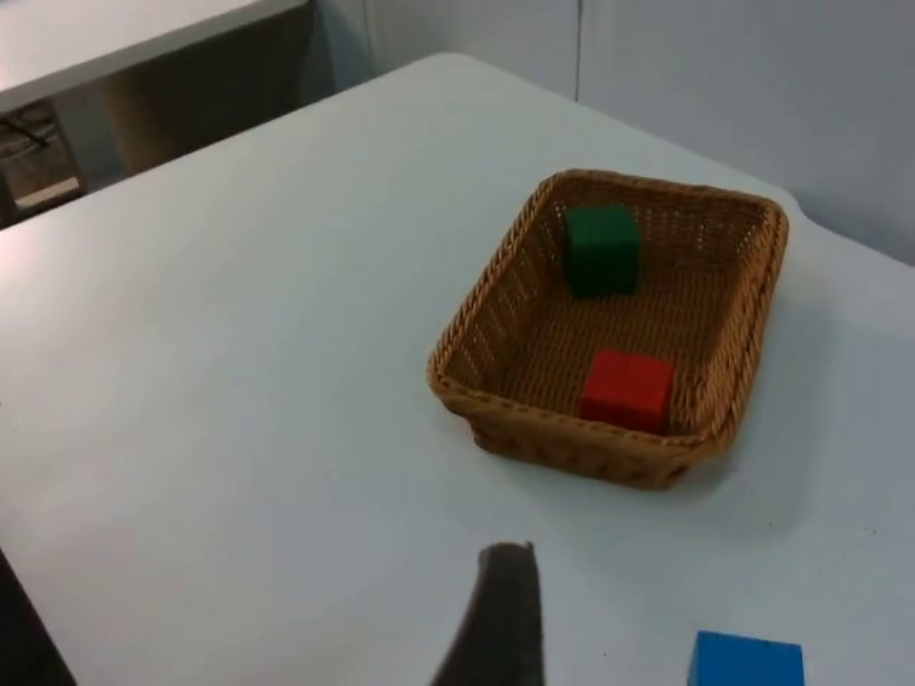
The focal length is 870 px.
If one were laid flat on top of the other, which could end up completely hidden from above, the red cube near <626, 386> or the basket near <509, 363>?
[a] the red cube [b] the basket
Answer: [a] the red cube
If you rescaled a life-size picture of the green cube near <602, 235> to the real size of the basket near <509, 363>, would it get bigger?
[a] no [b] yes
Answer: [b] yes
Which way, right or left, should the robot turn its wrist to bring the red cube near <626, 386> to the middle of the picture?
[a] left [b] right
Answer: [b] right
